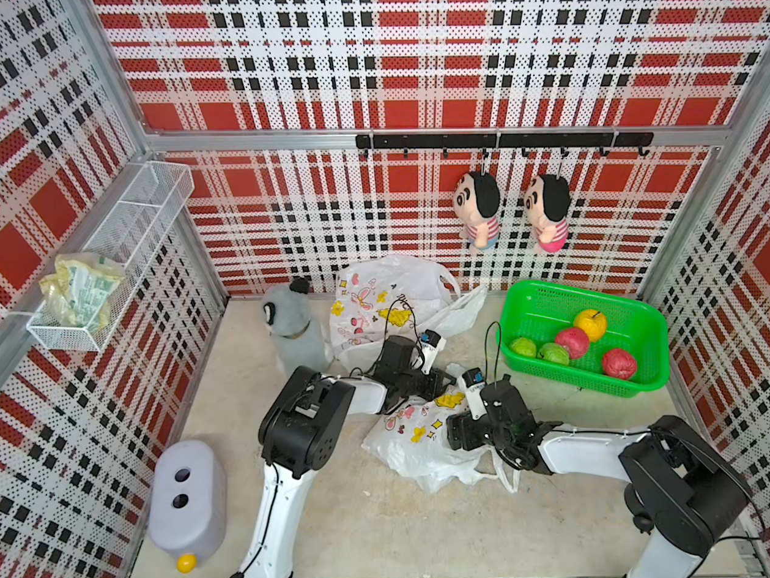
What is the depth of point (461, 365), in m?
1.08
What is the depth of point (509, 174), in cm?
101.0
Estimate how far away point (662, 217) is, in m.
1.09
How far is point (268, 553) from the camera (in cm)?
63.1
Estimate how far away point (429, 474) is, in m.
0.82
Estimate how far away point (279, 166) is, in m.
0.98
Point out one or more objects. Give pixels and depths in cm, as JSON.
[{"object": "blue-dressed hanging doll", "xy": [477, 196], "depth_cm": 92.5}, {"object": "black hook rail", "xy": [602, 142], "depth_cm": 90.3}, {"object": "pink-dressed hanging doll", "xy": [547, 200], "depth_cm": 94.0}]
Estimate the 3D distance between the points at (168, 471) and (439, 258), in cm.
79.8
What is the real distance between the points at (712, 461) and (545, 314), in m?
0.72
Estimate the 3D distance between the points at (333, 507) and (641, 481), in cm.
58.6
